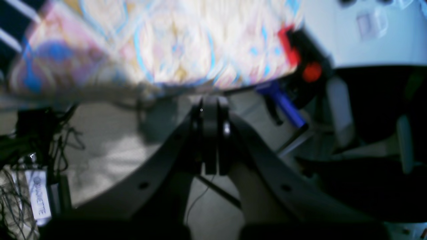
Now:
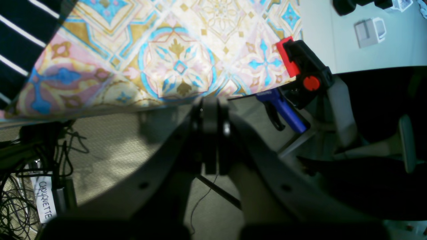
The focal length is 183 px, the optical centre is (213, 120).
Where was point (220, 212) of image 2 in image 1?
[217, 211]
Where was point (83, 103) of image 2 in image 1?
[75, 83]
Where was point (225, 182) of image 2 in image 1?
[223, 181]
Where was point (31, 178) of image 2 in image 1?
[26, 173]
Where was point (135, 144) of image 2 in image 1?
[132, 141]
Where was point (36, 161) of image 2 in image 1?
[30, 155]
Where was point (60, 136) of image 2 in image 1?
[56, 131]
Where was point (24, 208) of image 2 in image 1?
[18, 203]
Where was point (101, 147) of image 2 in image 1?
[98, 144]
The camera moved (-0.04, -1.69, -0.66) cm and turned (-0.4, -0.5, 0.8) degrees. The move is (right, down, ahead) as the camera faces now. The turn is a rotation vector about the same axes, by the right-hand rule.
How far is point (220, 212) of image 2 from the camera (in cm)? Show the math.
Match in image 1: (217, 211)
Lens distortion: small
Corrected for the turn = (217, 211) rotated by (0.4, 0.5, -0.8) degrees = (220, 209)
Parallax in y = 209 - 212 = -3 px, too small to triangulate
Estimated depth ≈ 105.6 cm
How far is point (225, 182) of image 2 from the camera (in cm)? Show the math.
Match in image 1: (223, 181)
Lens distortion: small
Corrected for the turn = (223, 181) rotated by (0.4, 0.5, -0.8) degrees = (225, 179)
Parallax in y = 179 - 182 = -3 px, too small to triangulate
Estimated depth ≈ 107.9 cm
